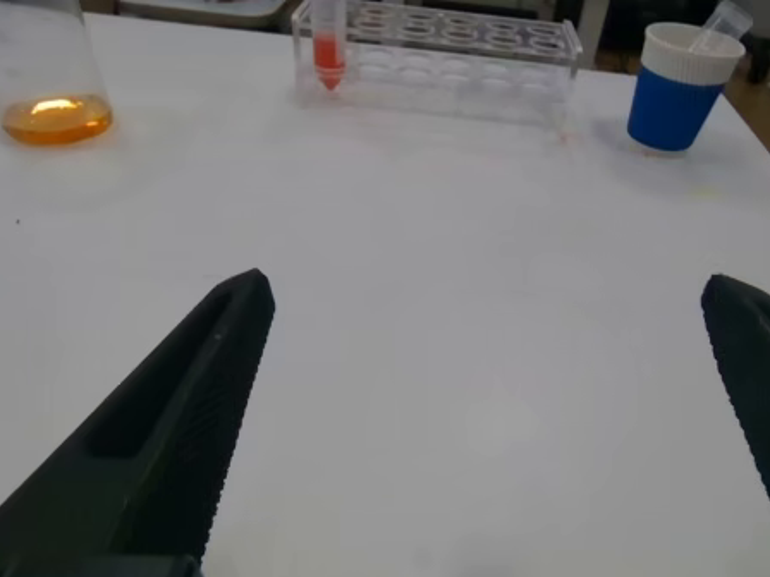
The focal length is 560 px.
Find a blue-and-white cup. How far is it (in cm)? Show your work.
Pixel: (684, 74)
Edges: (636, 80), (717, 96)
Size in pixels = √((717 - 636)² + (96 - 80)²) = 83 px
Physical size ≈ 6.5 cm
Depth = focal length × physical size / size in pixels = 560 × 6.5 / 83 = 43.9 cm
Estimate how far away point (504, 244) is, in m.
0.380
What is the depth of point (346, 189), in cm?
40.8
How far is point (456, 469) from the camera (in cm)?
25.5
